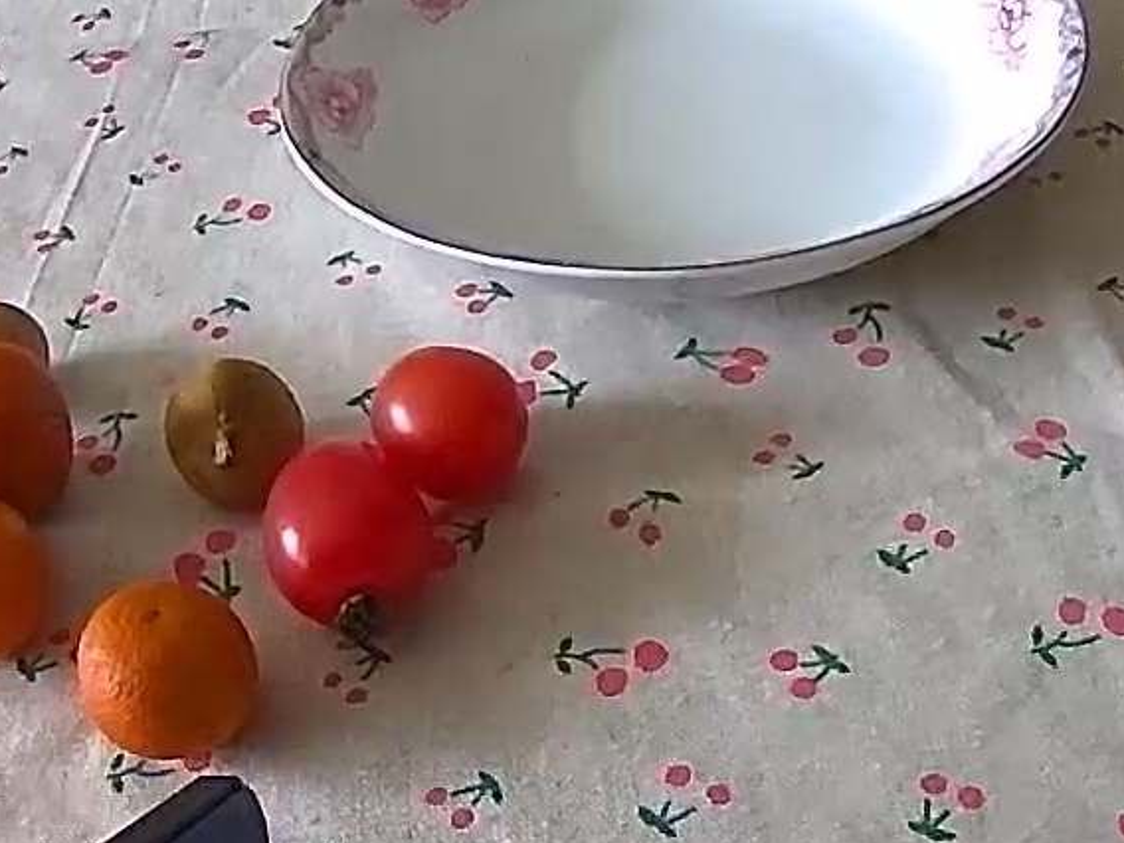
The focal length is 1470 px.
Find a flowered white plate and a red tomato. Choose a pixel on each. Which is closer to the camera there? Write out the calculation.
Flowered white plate: pixel (646, 80), depth ~ 35.8 cm
Red tomato: pixel (448, 418), depth ~ 26.0 cm
Comparison: 26.0 < 35.8
Answer: red tomato
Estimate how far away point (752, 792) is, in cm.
22.8
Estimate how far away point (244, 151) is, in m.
0.356
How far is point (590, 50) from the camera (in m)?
0.367
